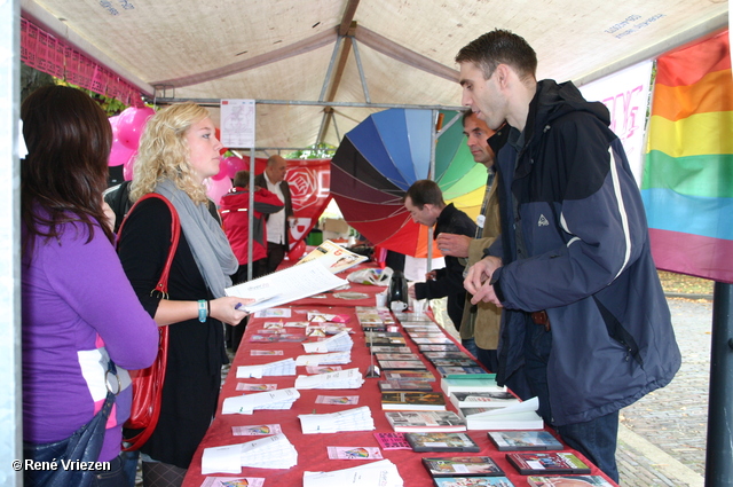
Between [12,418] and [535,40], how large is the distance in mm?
3365

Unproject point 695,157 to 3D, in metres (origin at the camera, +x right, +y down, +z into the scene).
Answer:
(1.49, -0.39, 2.46)

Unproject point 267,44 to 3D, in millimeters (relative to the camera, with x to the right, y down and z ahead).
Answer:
(-818, -1646, 4480)

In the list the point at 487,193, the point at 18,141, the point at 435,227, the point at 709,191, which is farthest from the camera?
the point at 435,227

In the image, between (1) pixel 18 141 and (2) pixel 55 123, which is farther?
(2) pixel 55 123

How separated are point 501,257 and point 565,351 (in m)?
0.55

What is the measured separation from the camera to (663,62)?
105 inches

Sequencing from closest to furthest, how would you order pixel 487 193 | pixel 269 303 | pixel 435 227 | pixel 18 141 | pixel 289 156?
1. pixel 18 141
2. pixel 269 303
3. pixel 487 193
4. pixel 435 227
5. pixel 289 156

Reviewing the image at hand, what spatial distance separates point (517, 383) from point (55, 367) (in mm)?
1516

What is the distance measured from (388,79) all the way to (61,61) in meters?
3.88

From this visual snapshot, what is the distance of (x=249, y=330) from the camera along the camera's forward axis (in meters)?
2.83

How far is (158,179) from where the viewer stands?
1892mm

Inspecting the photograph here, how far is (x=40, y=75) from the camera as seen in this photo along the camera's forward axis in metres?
8.28

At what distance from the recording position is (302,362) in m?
2.25

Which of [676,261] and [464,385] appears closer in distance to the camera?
[464,385]

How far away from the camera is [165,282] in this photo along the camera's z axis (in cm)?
178

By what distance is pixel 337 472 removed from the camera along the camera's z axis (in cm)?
127

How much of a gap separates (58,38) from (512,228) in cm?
231

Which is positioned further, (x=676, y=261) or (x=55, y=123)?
(x=676, y=261)

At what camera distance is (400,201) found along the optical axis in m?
5.16

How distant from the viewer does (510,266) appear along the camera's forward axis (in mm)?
1596

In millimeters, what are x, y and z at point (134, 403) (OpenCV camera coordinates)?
(-720, 498, 1684)

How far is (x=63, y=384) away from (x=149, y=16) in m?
2.48
